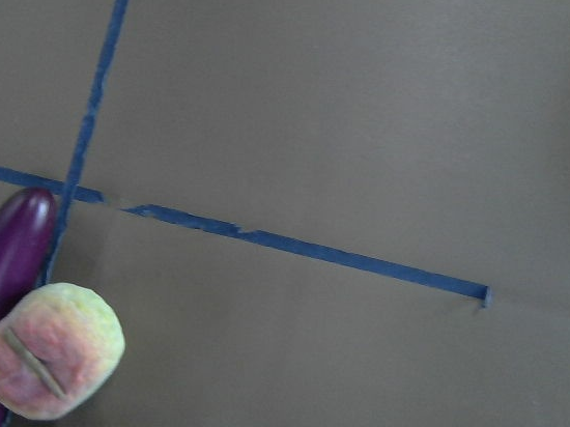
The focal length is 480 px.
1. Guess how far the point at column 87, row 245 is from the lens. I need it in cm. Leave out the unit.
34.6
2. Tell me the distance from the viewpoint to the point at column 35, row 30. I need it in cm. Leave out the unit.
36.5
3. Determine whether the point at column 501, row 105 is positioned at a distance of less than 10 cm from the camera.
No
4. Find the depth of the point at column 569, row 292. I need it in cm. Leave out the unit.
34.1
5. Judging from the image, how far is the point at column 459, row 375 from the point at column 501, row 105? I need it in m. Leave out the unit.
0.197
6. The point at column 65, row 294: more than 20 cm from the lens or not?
Yes
